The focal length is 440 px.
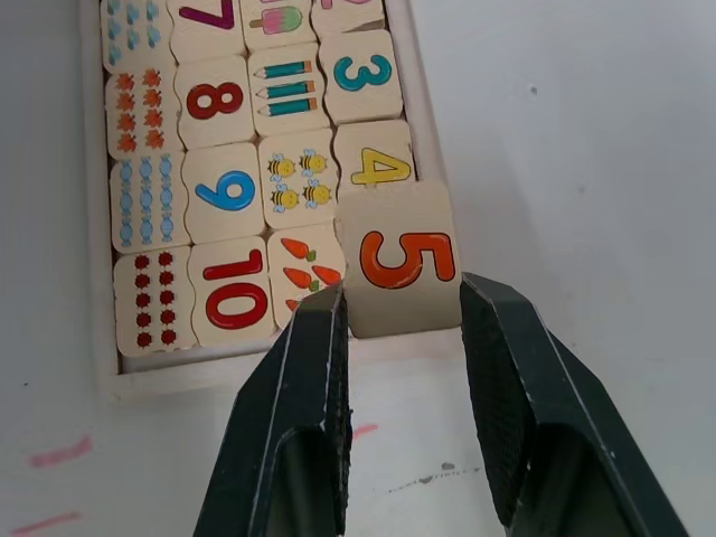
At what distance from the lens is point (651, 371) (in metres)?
0.146

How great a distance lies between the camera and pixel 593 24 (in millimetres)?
166

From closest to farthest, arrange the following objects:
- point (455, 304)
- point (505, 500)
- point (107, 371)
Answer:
1. point (505, 500)
2. point (455, 304)
3. point (107, 371)

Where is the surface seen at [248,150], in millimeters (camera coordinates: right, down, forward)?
(-39, -43, 160)

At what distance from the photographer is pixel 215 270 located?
0.153 m

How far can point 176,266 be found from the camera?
0.505 ft

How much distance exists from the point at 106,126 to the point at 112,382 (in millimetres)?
96

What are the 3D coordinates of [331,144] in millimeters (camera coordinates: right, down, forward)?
(-9, -45, 160)

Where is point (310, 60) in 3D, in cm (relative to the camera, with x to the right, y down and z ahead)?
(-1.8, -7.8, 16.4)

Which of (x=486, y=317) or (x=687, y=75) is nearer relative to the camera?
(x=486, y=317)

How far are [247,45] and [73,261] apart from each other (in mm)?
104

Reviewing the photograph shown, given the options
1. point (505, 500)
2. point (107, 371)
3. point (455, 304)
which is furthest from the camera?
point (107, 371)

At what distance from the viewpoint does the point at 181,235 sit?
15.6cm

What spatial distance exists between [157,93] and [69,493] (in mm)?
146

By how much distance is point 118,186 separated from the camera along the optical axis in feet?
0.524

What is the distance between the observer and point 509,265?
0.153 metres

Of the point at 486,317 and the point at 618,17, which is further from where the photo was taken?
the point at 618,17

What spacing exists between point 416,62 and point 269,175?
71 mm

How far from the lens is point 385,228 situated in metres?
0.101

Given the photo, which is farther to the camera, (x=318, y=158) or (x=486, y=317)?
(x=318, y=158)

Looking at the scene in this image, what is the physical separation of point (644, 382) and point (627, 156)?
0.080 meters

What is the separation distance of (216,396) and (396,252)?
0.090 metres

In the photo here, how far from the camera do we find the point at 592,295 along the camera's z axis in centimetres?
15.1
